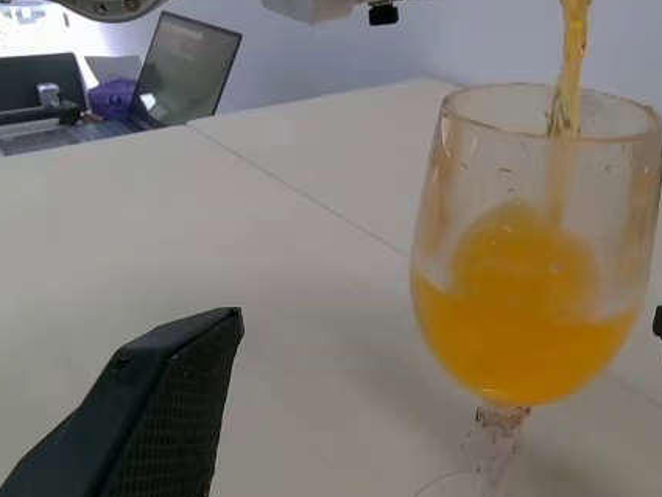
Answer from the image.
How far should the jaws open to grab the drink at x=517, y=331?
about 5.2 cm
